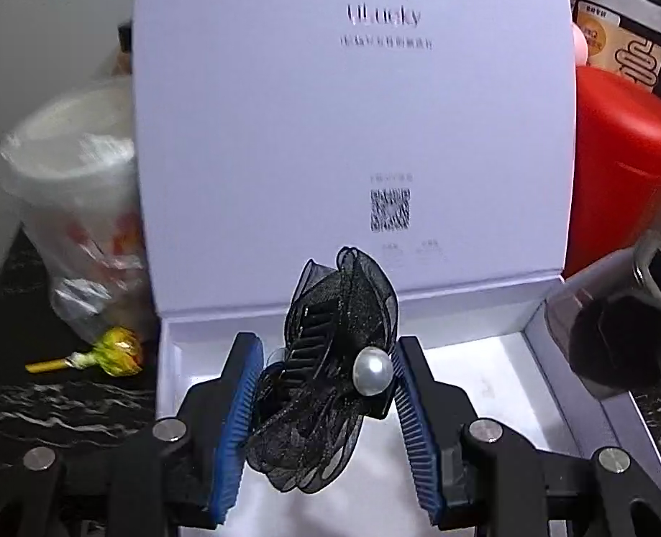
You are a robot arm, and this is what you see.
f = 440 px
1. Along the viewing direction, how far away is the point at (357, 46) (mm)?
Its depth is about 176 millimetres.
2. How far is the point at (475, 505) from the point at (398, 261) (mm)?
Around 152 millimetres, point to point.
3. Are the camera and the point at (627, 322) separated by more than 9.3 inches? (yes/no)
No.
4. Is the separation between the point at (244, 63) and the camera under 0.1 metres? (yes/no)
No.
